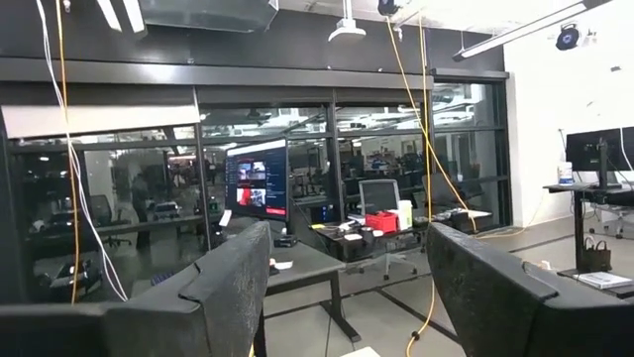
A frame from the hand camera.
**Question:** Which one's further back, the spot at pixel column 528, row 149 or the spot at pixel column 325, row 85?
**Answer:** the spot at pixel column 528, row 149

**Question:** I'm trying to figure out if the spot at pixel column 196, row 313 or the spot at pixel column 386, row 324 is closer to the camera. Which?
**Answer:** the spot at pixel column 196, row 313

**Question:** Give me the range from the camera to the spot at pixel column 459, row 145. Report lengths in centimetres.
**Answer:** around 495 cm

